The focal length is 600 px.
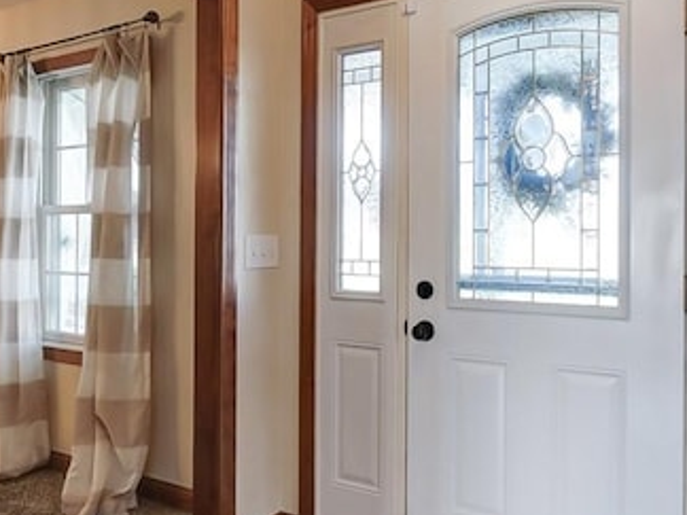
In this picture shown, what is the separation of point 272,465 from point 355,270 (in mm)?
860

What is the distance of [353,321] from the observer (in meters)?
2.28

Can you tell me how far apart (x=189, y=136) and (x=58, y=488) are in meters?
1.81

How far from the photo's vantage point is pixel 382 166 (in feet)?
7.15

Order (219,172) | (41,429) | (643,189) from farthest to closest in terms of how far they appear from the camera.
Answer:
(41,429), (219,172), (643,189)

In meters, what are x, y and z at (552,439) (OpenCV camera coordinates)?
(0.67, 0.58, 1.82)

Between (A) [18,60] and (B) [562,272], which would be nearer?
(B) [562,272]

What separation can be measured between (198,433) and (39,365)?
4.86ft

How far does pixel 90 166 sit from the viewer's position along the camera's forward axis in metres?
3.21

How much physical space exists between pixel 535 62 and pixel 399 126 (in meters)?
0.53

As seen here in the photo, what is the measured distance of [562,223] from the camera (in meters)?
1.79

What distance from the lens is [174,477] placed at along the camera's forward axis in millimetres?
2945

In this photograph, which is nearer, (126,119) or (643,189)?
(643,189)

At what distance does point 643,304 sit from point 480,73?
93 centimetres

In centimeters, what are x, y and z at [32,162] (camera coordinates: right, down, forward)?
(-153, -49, 342)

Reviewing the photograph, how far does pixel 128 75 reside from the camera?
2.92m

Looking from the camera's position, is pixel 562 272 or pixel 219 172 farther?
pixel 219 172

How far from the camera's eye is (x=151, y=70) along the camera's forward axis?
9.66 feet

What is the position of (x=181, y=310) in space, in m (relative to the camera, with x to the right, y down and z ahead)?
(-0.70, 0.24, 2.91)

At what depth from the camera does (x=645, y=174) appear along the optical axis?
5.31 feet

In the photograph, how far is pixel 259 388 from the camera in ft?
7.91

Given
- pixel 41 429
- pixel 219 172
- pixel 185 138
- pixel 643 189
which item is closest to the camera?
pixel 643 189

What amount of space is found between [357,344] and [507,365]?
1.97 feet
